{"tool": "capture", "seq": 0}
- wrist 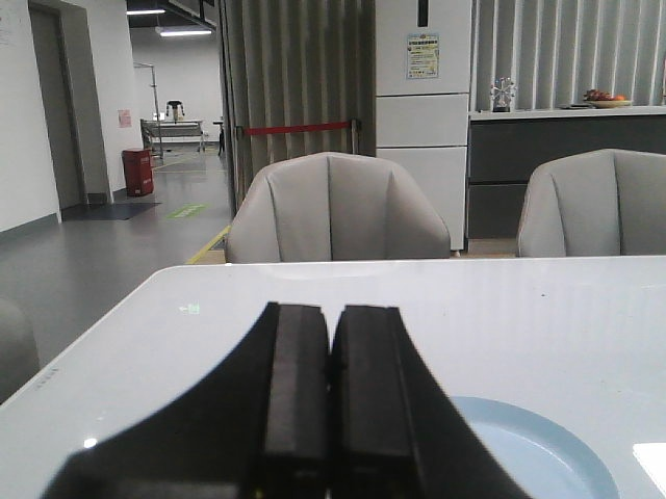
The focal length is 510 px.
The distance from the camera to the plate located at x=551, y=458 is 40.6 cm.
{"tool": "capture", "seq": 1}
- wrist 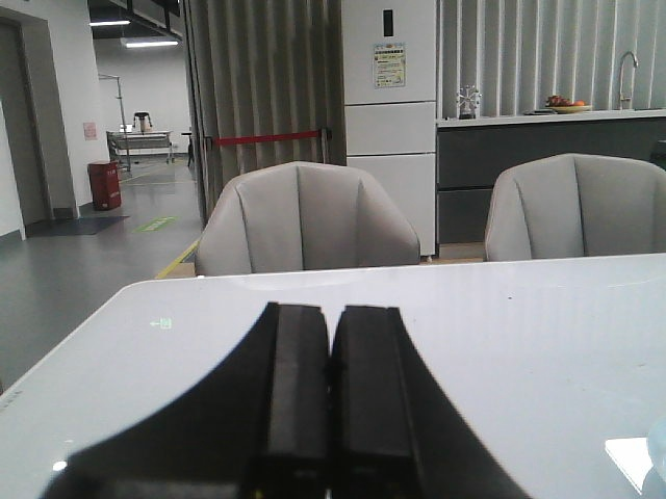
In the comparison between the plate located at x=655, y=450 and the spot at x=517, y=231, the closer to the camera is the plate located at x=655, y=450.
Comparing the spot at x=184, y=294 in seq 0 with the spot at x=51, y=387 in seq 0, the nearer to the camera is the spot at x=51, y=387 in seq 0.
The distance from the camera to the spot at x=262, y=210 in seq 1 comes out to 117.3 cm.
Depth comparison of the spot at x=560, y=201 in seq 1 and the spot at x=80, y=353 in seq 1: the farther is the spot at x=560, y=201 in seq 1.
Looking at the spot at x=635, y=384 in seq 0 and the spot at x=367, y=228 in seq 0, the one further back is the spot at x=367, y=228 in seq 0.
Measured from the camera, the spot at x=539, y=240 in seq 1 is 108.8 cm away.
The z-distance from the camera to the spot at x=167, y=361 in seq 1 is 60.4 cm.
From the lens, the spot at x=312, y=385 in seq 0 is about 8.6 cm away.
